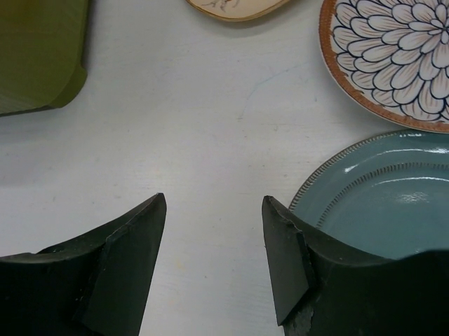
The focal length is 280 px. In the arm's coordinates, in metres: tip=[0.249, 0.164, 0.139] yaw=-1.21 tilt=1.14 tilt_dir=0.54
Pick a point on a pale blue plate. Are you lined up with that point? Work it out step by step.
Pale blue plate: at (393, 203)
Spot straight below the gripper: (264, 216)
Offset right in the image ≈ 0.109 m
Offset up in the image ≈ 0.008 m
Image right, in the arm's axes = (cos(yaw), sin(yaw)) = (cos(-1.21), sin(-1.21)) = (0.353, -0.936)
Image up, in the arm's axes = (-sin(yaw), cos(yaw)) = (0.936, 0.353)
Move = offset right × image right + offset up × image up = 0.109 × (0.353, -0.936) + 0.008 × (0.936, 0.353) = (0.046, -0.099) m
New position = tip + move = (0.249, 0.164) + (0.046, -0.099) = (0.295, 0.065) m
Distance to move = √(0.046² + (-0.099)²) = 0.109 m
Lined up (within 0.02 m)? 0.109 ≥ 0.02, so no
